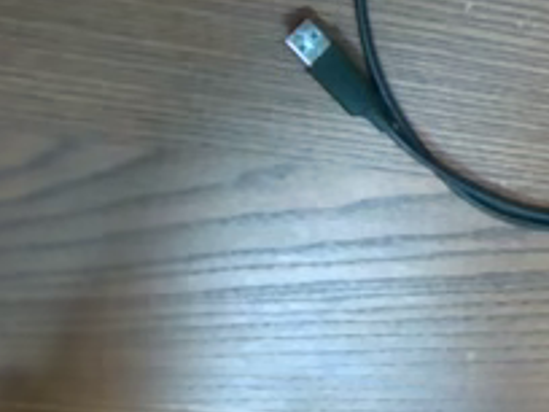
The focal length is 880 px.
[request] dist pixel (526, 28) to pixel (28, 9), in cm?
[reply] 17.4 centimeters
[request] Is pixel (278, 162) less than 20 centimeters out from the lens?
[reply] no
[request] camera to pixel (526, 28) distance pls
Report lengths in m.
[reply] 0.308 meters
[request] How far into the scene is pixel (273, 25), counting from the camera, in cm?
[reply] 31.4 centimeters
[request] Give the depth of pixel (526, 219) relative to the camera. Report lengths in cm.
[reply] 34.1 centimeters
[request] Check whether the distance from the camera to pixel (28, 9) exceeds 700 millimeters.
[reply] no
